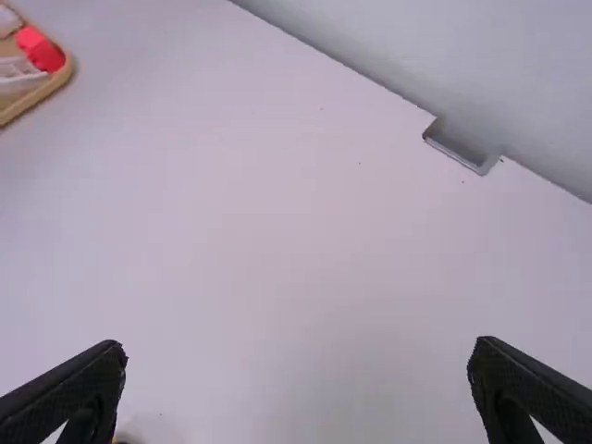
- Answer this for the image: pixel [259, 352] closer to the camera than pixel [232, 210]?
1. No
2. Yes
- 2
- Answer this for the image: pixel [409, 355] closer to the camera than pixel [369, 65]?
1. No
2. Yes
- 2
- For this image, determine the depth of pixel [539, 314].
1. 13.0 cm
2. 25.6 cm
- 2
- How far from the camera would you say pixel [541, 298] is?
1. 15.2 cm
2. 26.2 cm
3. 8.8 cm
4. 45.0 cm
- 2
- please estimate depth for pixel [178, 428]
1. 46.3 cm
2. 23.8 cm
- 2
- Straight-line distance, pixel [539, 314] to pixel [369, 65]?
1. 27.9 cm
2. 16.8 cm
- 1
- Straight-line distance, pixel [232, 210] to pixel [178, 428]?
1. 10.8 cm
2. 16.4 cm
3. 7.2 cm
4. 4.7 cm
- 2
